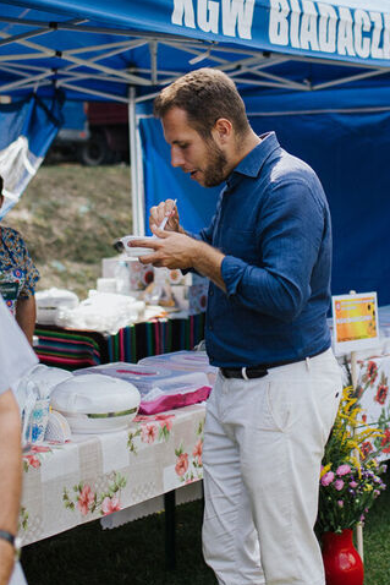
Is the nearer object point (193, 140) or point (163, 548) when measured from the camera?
point (193, 140)

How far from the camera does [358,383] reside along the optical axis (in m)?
4.17

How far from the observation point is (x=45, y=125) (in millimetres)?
6305

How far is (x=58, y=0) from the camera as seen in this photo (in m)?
2.83

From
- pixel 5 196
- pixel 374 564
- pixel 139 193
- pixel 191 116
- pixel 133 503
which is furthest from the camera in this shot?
pixel 139 193

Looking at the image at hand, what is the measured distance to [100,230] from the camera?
12566 millimetres

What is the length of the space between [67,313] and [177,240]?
2711 millimetres

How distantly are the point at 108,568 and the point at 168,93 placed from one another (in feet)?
7.93

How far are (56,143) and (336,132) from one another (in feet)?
26.8

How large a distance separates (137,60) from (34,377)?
3.46 m

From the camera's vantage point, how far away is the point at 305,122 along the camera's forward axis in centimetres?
699

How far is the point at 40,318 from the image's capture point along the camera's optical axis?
5079 millimetres

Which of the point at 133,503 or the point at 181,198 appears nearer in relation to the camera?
the point at 133,503

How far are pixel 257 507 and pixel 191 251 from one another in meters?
0.65

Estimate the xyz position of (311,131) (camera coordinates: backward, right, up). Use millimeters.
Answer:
(-6979, 835, 1154)

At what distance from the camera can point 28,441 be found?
9.65 ft

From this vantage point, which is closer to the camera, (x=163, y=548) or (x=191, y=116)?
(x=191, y=116)

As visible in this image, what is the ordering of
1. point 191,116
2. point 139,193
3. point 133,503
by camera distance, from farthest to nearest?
point 139,193 → point 133,503 → point 191,116

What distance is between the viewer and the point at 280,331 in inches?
94.9

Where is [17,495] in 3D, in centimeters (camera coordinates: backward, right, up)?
(-145, -25, -28)

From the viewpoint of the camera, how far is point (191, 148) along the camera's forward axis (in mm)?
2393

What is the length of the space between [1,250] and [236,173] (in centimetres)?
207

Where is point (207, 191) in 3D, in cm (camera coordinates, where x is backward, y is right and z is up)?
(-732, 9, 75)
